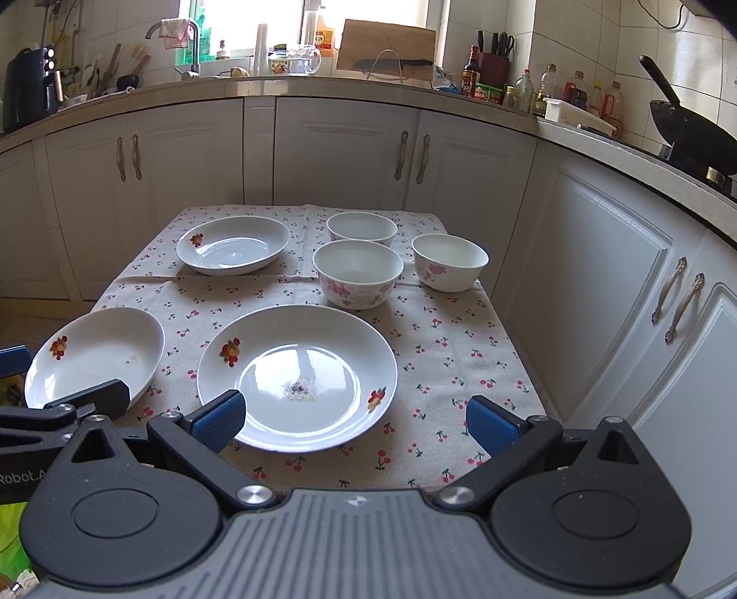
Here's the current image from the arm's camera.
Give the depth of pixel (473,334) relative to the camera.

41.0 cm.

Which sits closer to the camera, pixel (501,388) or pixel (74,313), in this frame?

Pixel (501,388).

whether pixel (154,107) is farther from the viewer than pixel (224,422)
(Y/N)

Y.

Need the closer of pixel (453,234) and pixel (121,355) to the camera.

Pixel (121,355).

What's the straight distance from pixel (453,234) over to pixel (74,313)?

153.3 cm.

